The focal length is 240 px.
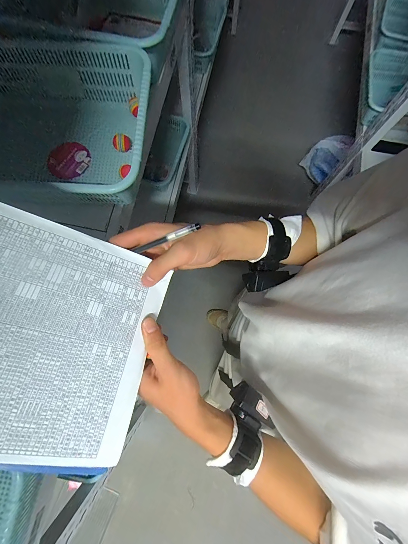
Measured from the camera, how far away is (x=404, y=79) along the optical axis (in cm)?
96.0

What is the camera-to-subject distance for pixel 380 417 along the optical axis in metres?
0.171

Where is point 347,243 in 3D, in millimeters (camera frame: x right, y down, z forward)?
(169, -34, 285)

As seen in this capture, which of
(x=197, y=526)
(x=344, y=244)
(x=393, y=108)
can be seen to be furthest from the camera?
(x=197, y=526)

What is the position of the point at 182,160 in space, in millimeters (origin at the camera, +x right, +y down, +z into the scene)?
(-93, -475, 1031)

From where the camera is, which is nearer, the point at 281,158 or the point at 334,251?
the point at 334,251

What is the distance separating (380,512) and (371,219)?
0.270 m

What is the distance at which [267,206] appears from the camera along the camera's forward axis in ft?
4.884

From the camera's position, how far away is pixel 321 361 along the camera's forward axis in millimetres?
239

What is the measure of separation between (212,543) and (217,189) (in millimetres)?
1826

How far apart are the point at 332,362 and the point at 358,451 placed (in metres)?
0.066

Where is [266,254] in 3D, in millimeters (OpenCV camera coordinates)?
(89, -24, 340)

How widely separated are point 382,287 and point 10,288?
32.5 cm

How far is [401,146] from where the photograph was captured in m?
1.006

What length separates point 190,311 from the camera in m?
1.427

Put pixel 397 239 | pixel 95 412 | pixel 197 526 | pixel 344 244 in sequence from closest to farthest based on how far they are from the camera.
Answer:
pixel 397 239 < pixel 95 412 < pixel 344 244 < pixel 197 526

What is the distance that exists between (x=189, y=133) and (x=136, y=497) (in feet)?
5.707

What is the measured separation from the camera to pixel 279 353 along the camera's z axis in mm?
321

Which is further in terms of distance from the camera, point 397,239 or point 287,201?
point 287,201

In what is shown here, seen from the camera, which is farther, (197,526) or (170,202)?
(197,526)

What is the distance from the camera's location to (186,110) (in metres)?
0.912

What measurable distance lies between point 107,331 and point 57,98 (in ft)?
1.805

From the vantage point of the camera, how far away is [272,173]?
1.476 meters
